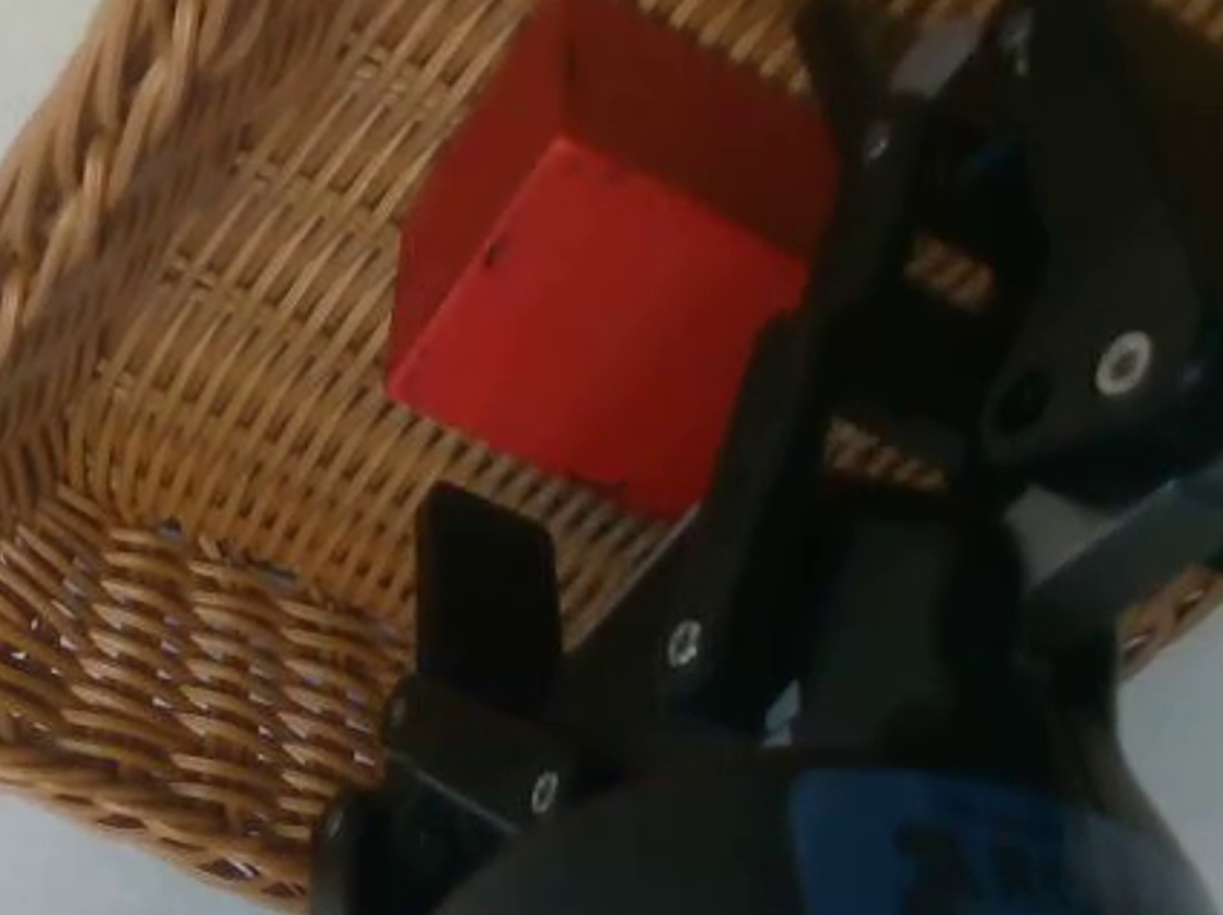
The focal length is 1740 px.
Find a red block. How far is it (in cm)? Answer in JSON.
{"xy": [620, 217], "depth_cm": 22.4}
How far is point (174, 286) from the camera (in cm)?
30.1
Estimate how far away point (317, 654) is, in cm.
34.8
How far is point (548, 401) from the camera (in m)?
0.246
